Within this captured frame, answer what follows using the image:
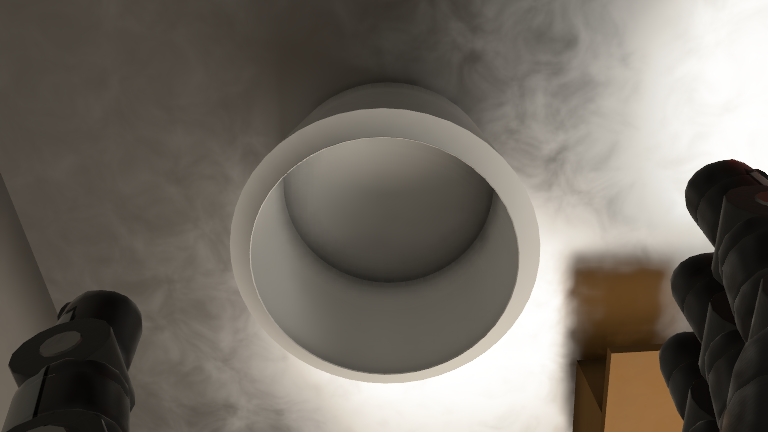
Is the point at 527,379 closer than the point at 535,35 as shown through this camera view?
No

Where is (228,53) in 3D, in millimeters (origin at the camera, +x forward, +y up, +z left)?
(587, 179, 172)

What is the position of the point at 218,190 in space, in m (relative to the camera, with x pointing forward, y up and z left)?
(0.653, 0.031, 0.203)

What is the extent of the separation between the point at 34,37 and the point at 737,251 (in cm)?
69.7

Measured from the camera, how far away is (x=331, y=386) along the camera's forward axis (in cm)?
77.2

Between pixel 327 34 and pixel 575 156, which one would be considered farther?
pixel 575 156

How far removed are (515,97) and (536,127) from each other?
0.044 metres

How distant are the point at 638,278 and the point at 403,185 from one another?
0.330m

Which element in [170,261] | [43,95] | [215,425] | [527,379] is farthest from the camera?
[215,425]

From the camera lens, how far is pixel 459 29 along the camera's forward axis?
570mm

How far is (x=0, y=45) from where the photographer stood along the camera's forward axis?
0.590 metres

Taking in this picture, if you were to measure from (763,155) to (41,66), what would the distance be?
2.728 ft

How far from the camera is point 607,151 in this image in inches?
24.39

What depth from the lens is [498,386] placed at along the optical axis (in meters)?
0.763

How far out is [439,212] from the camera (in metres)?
0.652

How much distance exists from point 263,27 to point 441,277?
14.15 inches

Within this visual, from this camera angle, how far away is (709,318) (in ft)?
0.351

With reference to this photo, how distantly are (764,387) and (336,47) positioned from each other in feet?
1.868

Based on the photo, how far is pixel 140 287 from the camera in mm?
712

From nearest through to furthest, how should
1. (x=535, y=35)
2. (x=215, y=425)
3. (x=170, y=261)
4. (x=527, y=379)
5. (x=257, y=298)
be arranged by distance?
(x=257, y=298)
(x=535, y=35)
(x=170, y=261)
(x=527, y=379)
(x=215, y=425)

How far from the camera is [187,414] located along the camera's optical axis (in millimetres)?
801

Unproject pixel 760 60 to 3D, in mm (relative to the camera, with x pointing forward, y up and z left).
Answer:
(574, 168, -407)
